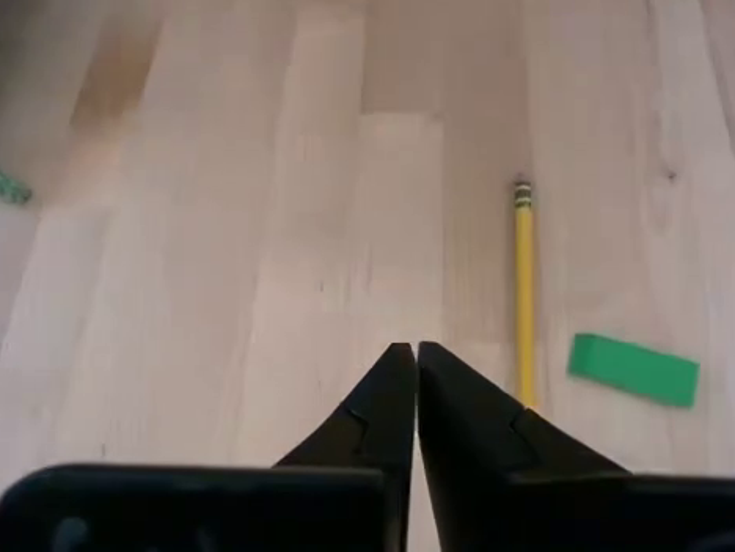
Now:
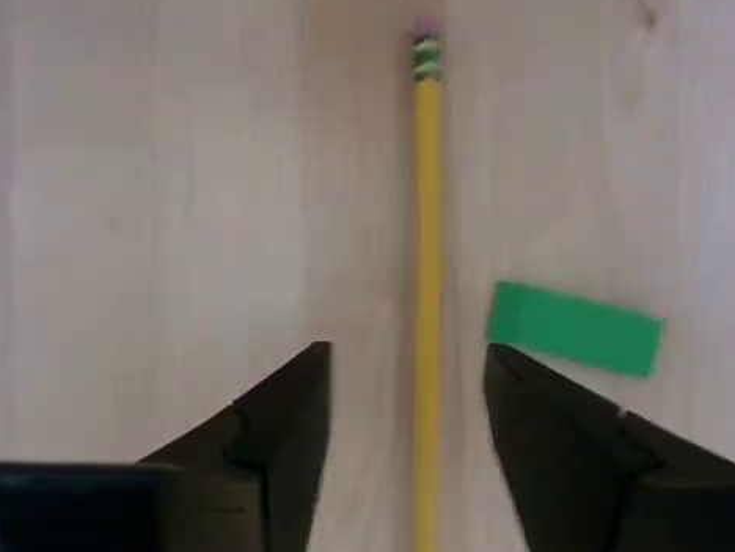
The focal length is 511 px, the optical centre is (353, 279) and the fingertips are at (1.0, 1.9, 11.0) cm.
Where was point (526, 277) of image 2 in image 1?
[595, 331]
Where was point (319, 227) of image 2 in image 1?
[452, 294]
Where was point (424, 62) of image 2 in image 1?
[521, 197]
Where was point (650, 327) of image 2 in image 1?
[689, 369]
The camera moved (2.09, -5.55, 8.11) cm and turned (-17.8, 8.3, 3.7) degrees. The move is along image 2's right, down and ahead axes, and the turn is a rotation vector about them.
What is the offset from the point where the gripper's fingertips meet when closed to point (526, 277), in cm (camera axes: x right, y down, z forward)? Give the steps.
In image 1: (595, 331)
Lens distortion: small
Without the rotation = (595, 331) rotated by (17.8, -8.3, -3.7) degrees = (511, 159)
Shift in y = 159 - 277 = -118 px
Pixels from centre = 159 - 279 = -120 px
Depth = (focal length * move down - pixels from centre * move ahead) / shift = (511 * (-5.55) - (-120) * 8.11) / (-118) = (-2836.05 - (-973.2)) / (-118) = -1862.85 / (-118) = 15.8 cm
Right of the camera = (x - centre x) * depth / focal length = (526 - 353) * 15.8 / 511 = 5.3 cm
Down from the camera = (y - centre y) * depth / focal length = (277 - 279) * 15.8 / 511 = -0.1 cm
From the fingertips = (right, down, depth) - fingertips = (5.3, -0.1, 15.8) - (1.0, 1.9, 11.0) = (4.3, -2.0, 4.8) cm
Between the fingers? no
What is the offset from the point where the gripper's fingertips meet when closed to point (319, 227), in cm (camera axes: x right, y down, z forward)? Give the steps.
In image 1: (452, 294)
Lens distortion: small
Without the rotation = (452, 294) rotated by (17.8, -8.3, -3.7) degrees = (374, 128)
Shift in y = 128 - 227 = -99 px
Pixels from centre = 128 - 279 = -151 px
Depth = (focal length * move down - pixels from centre * move ahead) / shift = (511 * (-5.55) - (-151) * 8.11) / (-99) = (-2836.05 - (-1224.61)) / (-99) = -1611.44 / (-99) = 16.3 cm
Right of the camera = (x - centre x) * depth / focal length = (319 - 353) * 16.3 / 511 = -1.1 cm
Down from the camera = (y - centre y) * depth / focal length = (227 - 279) * 16.3 / 511 = -1.7 cm
From the fingertips = (right, down, depth) - fingertips = (-1.1, -1.7, 16.3) - (1.0, 1.9, 11.0) = (-2.1, -3.6, 5.3) cm
Between the fingers? no
